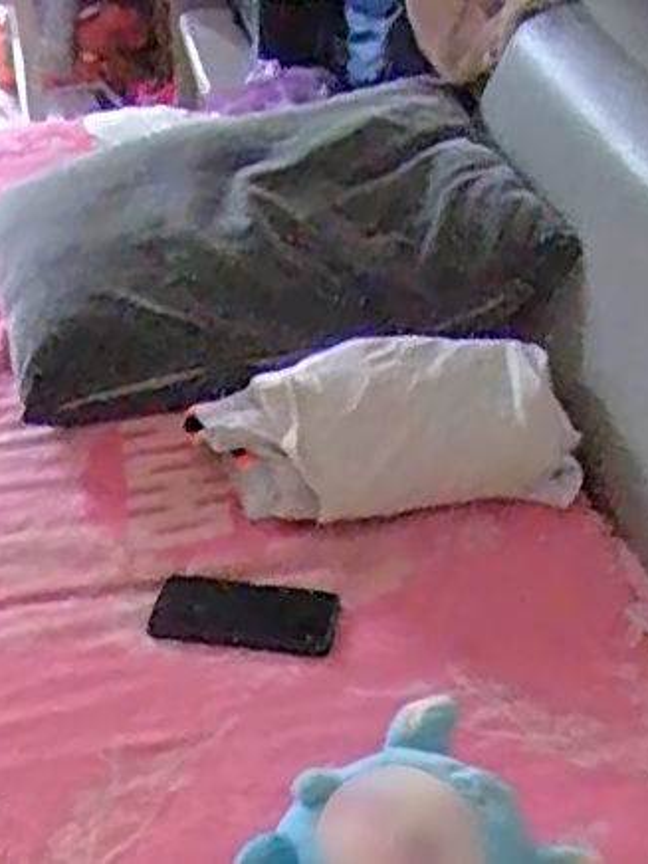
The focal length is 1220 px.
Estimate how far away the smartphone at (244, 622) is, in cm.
106.1
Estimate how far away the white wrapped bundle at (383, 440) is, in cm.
119.6
